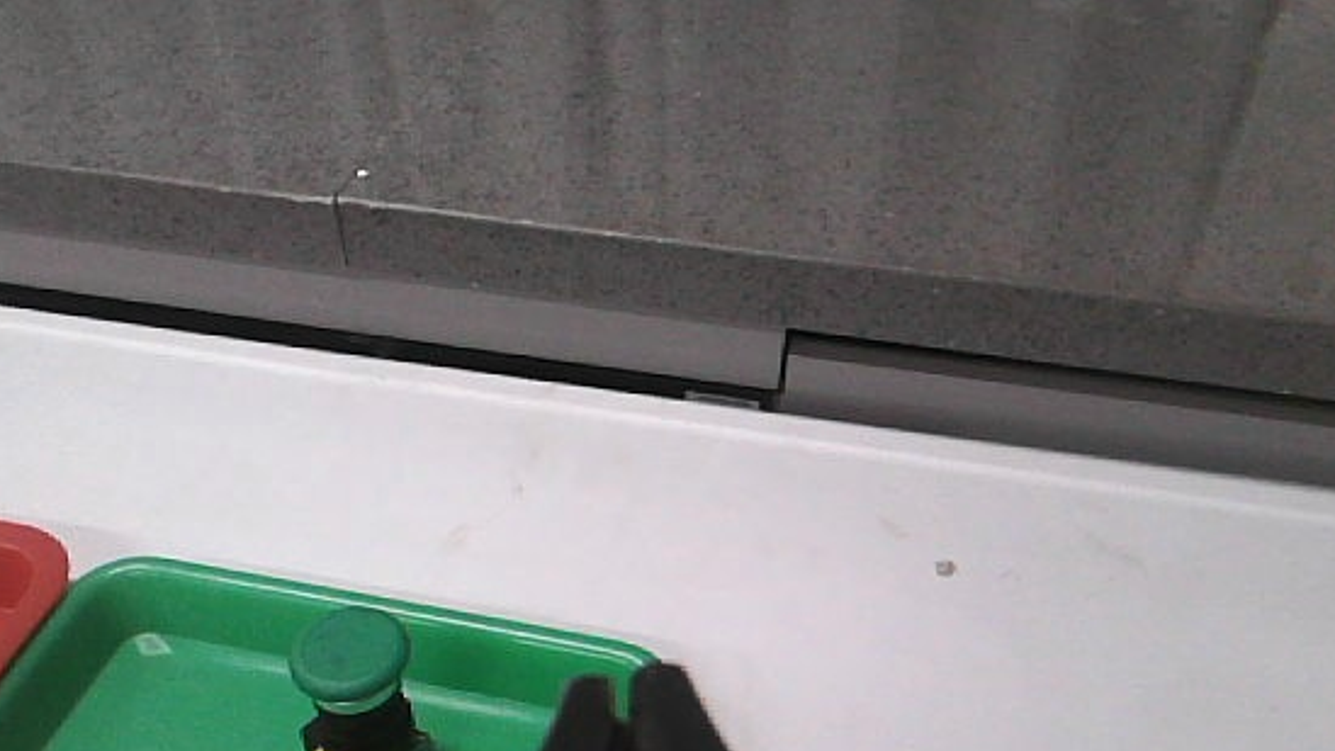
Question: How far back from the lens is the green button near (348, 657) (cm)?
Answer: I'd estimate 38.9 centimeters.

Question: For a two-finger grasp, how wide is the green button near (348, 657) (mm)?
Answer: 37 millimeters, roughly.

